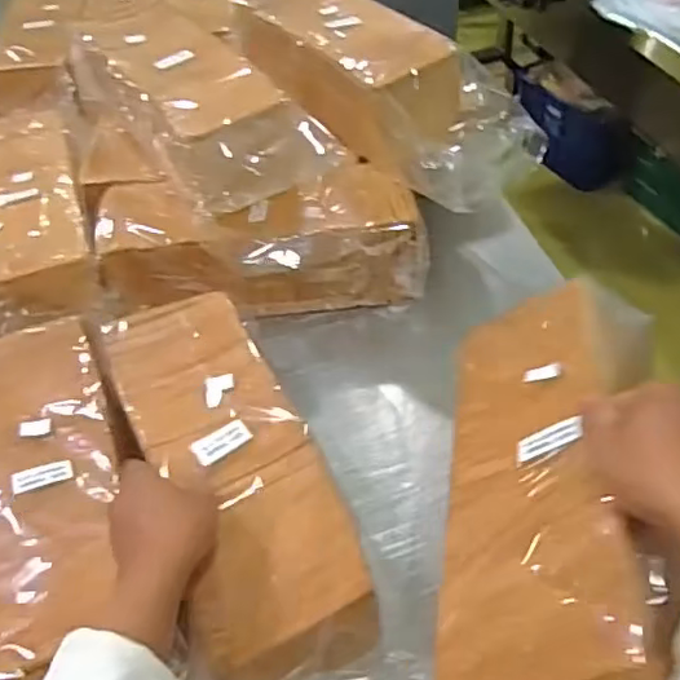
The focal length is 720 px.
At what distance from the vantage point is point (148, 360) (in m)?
0.70

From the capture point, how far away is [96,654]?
16.05 inches

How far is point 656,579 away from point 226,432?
0.38 meters

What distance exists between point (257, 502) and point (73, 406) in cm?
20.6

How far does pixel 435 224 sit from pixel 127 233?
1.296ft

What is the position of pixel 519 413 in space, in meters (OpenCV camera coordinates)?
(0.135, 0.055, 0.538)

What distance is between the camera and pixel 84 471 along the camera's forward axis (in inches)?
24.61

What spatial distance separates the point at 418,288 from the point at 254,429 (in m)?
0.33

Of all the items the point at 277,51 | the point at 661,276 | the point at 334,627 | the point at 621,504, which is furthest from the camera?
the point at 661,276

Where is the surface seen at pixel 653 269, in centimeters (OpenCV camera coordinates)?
(105.5, -23.6, 235.3)

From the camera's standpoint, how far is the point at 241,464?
0.61 m

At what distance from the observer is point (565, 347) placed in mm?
554

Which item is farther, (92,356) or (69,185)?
(69,185)

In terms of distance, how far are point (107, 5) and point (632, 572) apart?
131.1cm

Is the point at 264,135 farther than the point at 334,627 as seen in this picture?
Yes

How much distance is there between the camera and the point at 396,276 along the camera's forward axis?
2.820 feet

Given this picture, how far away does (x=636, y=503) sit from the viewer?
1.225 feet

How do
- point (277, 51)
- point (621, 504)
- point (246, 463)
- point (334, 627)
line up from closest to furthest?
1. point (621, 504)
2. point (334, 627)
3. point (246, 463)
4. point (277, 51)

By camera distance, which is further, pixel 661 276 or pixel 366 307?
pixel 661 276

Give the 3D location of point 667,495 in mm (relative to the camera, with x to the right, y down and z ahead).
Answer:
(164, 78, 356)

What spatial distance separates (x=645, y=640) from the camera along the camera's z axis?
0.34m

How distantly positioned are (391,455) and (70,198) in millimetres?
489

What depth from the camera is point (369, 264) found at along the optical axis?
861 millimetres
